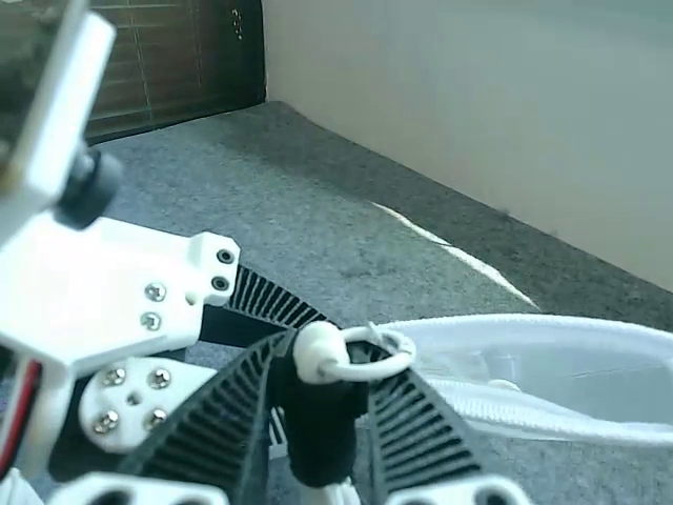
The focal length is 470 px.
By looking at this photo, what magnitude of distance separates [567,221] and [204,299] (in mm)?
478

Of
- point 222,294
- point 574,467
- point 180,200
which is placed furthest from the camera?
point 180,200

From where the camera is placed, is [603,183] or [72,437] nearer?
[72,437]

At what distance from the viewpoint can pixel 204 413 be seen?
0.091 meters

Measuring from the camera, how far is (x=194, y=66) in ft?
2.385

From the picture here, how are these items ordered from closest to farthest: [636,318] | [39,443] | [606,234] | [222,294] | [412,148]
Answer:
[39,443]
[222,294]
[636,318]
[606,234]
[412,148]

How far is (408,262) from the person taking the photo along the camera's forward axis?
491 mm

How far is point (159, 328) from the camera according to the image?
4.93 inches

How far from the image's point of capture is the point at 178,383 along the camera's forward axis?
12.6cm

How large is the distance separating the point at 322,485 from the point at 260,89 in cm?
77.5

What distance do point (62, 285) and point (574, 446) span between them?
33.2 cm

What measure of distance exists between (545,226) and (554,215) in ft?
0.064

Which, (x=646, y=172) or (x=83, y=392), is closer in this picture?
(x=83, y=392)

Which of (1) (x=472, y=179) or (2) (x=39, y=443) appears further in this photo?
(1) (x=472, y=179)

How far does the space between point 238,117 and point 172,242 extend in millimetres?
681

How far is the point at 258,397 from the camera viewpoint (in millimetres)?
100

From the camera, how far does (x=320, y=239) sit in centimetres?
51.4

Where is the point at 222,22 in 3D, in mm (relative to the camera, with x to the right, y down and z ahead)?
(-192, -347, 718)

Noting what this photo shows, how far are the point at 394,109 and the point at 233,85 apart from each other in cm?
30.2

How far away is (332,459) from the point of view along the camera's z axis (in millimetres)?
117

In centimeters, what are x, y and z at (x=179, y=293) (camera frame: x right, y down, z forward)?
(-4.8, 1.1, 13.5)

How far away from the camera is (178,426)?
8.7 cm

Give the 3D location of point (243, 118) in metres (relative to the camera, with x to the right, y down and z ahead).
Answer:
(-0.173, -0.220, 0.776)
